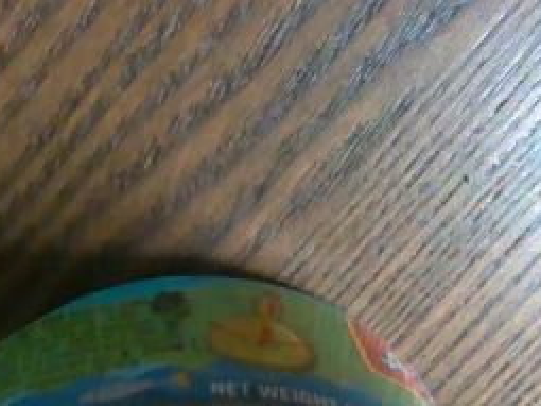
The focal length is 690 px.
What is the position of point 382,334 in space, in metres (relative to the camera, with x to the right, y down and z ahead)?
(0.015, 0.018, 0.093)

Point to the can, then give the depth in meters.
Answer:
[194,396], 0.061 meters

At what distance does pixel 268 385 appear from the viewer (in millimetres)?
64

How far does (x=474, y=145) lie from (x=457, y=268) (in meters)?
0.02

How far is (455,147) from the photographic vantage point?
0.287 ft

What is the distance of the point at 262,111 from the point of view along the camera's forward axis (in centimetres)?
8.3

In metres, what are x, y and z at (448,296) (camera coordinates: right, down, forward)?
(0.023, 0.012, 0.093)

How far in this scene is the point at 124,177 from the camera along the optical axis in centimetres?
8.4

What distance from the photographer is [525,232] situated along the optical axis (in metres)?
0.09

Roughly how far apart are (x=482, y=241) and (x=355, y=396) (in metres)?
0.03

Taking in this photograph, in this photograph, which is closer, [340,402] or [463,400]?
[340,402]

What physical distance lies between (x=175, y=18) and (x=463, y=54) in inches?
1.34

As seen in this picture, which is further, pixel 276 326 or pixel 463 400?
pixel 463 400

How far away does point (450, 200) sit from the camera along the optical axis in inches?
3.52

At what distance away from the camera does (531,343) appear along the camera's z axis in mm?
96

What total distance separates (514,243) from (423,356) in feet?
0.06

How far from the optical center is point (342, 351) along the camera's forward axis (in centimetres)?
7.5
